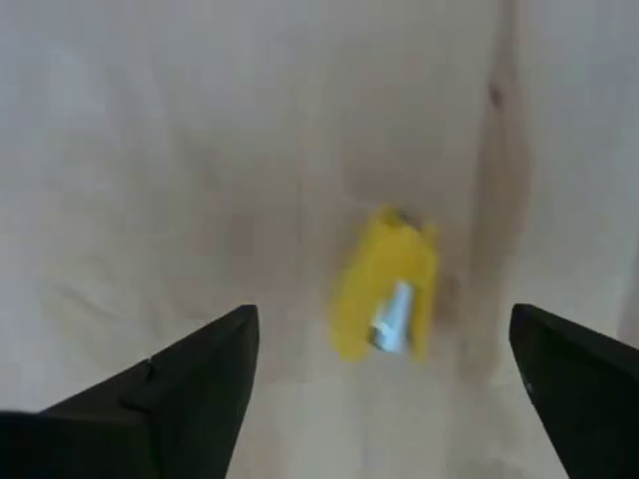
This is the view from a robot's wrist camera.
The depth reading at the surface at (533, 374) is 93 mm.
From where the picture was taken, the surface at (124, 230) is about 123 mm away.
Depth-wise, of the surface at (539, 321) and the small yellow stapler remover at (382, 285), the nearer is the surface at (539, 321).
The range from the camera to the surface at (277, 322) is 130 mm.
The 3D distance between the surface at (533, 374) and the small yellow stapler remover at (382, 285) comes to 41 mm.
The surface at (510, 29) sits 98 mm from the camera.
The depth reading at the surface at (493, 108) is 105 mm.
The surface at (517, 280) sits 121 mm from the camera.
